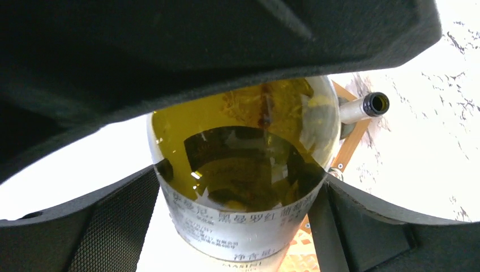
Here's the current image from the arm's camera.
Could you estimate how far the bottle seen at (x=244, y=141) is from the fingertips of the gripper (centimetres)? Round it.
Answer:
The bottle seen at (x=244, y=141) is 7 cm away.
